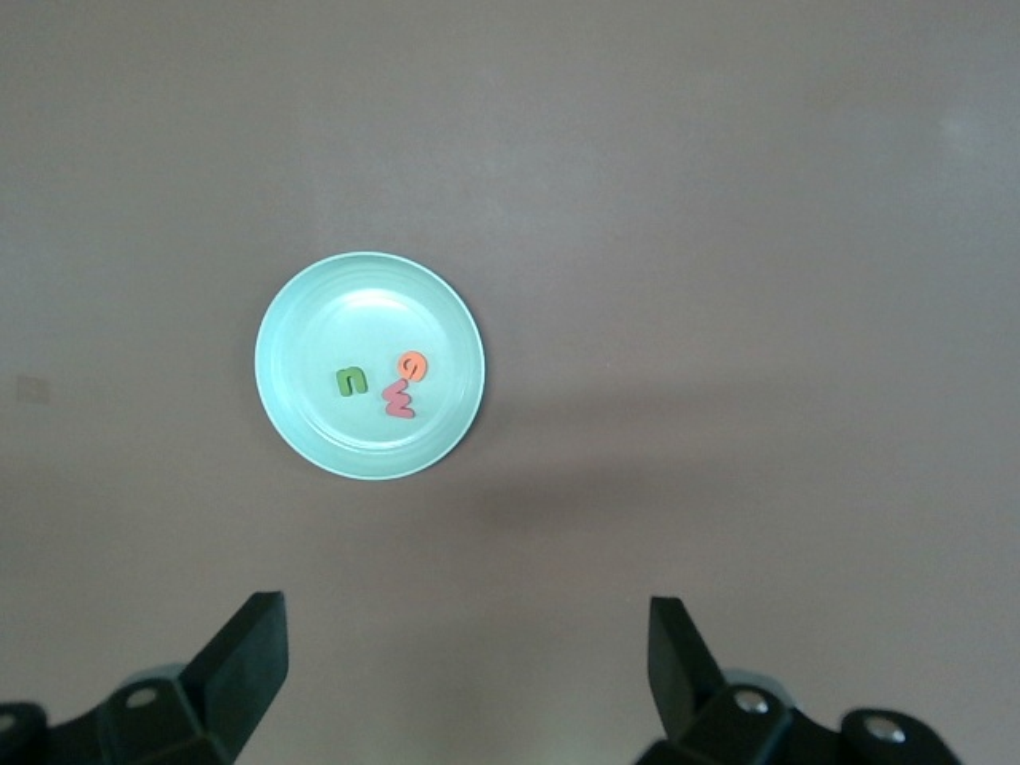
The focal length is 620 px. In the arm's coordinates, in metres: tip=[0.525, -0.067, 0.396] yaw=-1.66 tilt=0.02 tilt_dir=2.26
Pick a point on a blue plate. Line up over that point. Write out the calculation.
Blue plate: pixel (370, 357)
Where the gripper would land: (505, 393)
Gap right in the image ≈ -0.119 m
Gap up in the image ≈ 0.033 m
Image right, in the arm's axes = (cos(yaw), sin(yaw)) = (cos(-1.66), sin(-1.66)) = (-0.089, -0.996)
Image up, in the arm's axes = (-sin(yaw), cos(yaw)) = (0.996, -0.089)
Move = gap right × image right + gap up × image up = -0.119 × (-0.089, -0.996) + 0.033 × (0.996, -0.089) = (0.043, 0.116) m
Goal = tip + move = (0.525, -0.067) + (0.043, 0.116) = (0.568, 0.049) m
Length of the move = √(0.043² + 0.116²) = 0.124 m
Lined up before the move (within 0.02 m)? 0.124 ≥ 0.02, so no
